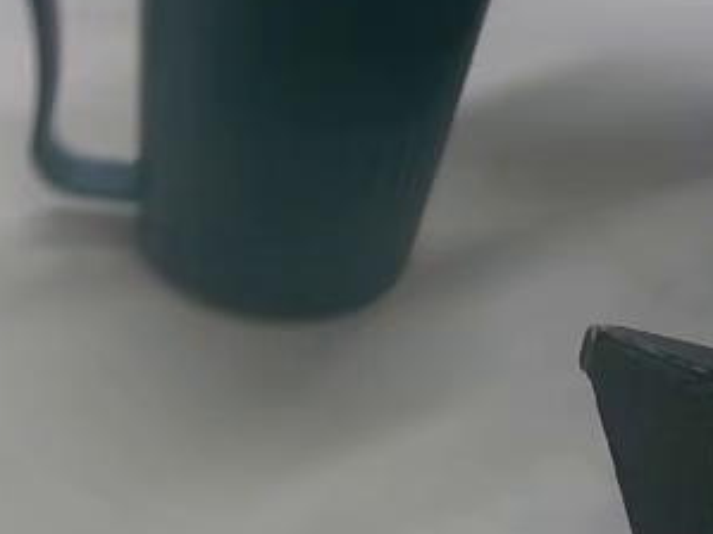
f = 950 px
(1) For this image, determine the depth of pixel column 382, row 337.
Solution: Roughly 22.3 cm.
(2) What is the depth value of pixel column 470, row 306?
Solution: Roughly 23.7 cm.
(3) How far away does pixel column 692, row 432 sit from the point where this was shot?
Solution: Roughly 8.7 cm.
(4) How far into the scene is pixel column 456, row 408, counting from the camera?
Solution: Roughly 20.8 cm.
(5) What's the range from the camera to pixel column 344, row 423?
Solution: Roughly 19.9 cm.
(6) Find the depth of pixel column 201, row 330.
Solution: Roughly 21.4 cm.
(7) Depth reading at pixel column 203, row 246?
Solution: Roughly 21.6 cm.
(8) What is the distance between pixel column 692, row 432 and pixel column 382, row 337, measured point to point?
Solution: Roughly 13.8 cm.
